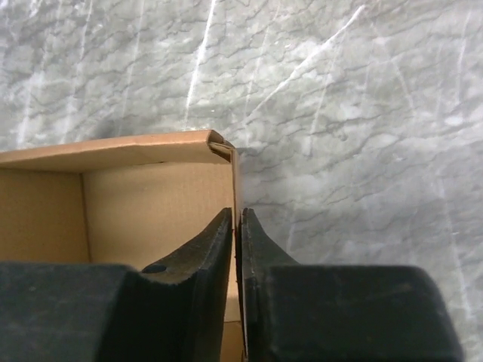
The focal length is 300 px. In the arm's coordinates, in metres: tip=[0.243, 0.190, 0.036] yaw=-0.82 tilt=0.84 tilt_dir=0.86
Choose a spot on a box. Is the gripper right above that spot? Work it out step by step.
Box: at (123, 200)
Spot straight below the gripper: (236, 216)
Gap right in the image ≈ -0.074 m
Gap up in the image ≈ 0.004 m
Image right, in the arm's axes = (cos(yaw), sin(yaw)) = (cos(-0.82), sin(-0.82)) = (0.682, -0.731)
Image up, in the arm's axes = (-sin(yaw), cos(yaw)) = (0.731, 0.682)
Move = gap right * image right + gap up * image up = -0.074 * (0.682, -0.731) + 0.004 * (0.731, 0.682) = (-0.048, 0.057) m
New position = tip + move = (0.243, 0.190) + (-0.048, 0.057) = (0.195, 0.247) m
Distance to move = sqrt((-0.048)^2 + 0.057^2) = 0.075 m
Lined up (within 0.02 m)? 0.075 >= 0.02, so no
